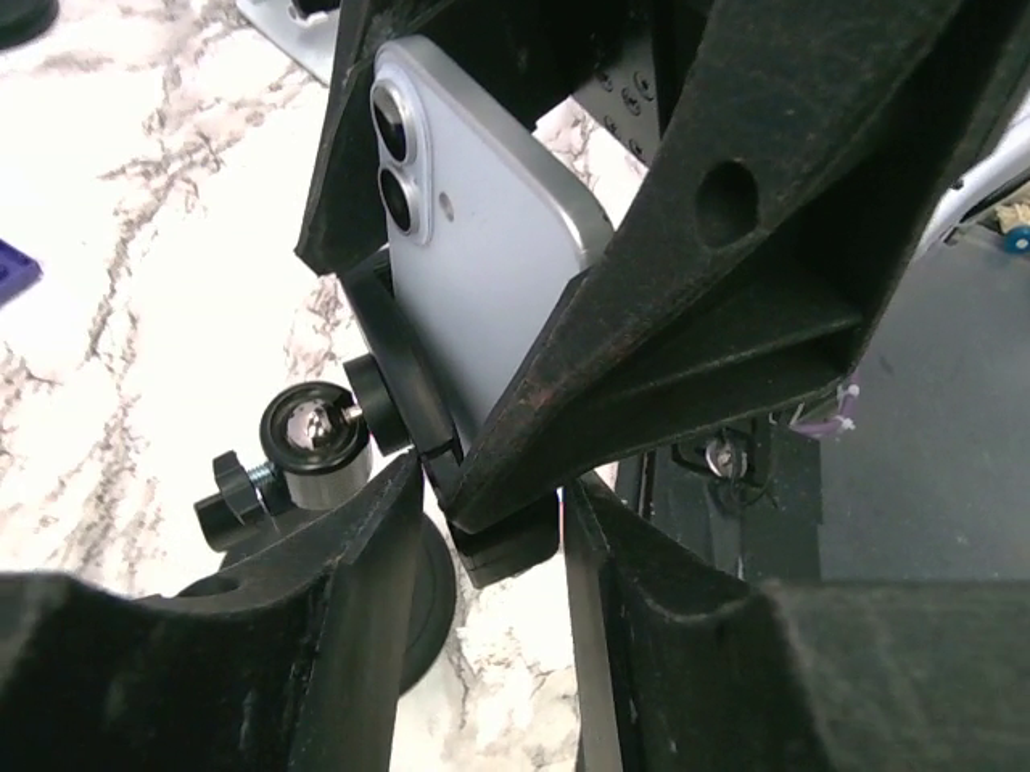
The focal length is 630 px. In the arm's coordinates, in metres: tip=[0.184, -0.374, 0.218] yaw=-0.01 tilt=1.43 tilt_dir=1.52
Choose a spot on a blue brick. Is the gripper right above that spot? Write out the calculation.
Blue brick: pixel (20, 272)
Where the gripper would land: (492, 473)
Gap right in the picture ~ -0.217 m
Gap up in the picture ~ 0.164 m
Picture right, in the arm's axes = (cos(yaw), sin(yaw)) = (cos(-0.01), sin(-0.01)) = (1.000, -0.010)
Picture up, in the arm's axes = (-sin(yaw), cos(yaw)) = (0.010, 1.000)
Move = gap right * picture right + gap up * picture up = -0.217 * (1.000, -0.010) + 0.164 * (0.010, 1.000) = (-0.215, 0.166) m
New position = tip + move = (0.184, -0.374) + (-0.215, 0.166) = (-0.031, -0.208) m
Length of the move = sqrt((-0.215)**2 + 0.166**2) = 0.272 m
Lined up (within 0.02 m)? 0.272 >= 0.02, so no
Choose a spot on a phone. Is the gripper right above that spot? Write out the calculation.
Phone: pixel (491, 224)
Where the gripper would land: (492, 473)
Gap right in the picture ~ -0.015 m
Gap up in the picture ~ 0.020 m
Picture right, in the arm's axes = (cos(yaw), sin(yaw)) = (cos(-0.01), sin(-0.01)) = (1.000, -0.010)
Picture up, in the arm's axes = (-sin(yaw), cos(yaw)) = (0.010, 1.000)
Move = gap right * picture right + gap up * picture up = -0.015 * (1.000, -0.010) + 0.020 * (0.010, 1.000) = (-0.015, 0.020) m
New position = tip + move = (0.184, -0.374) + (-0.015, 0.020) = (0.169, -0.354) m
Length of the move = sqrt((-0.015)**2 + 0.020**2) = 0.025 m
Lined up (within 0.02 m)? 0.025 >= 0.02, so no
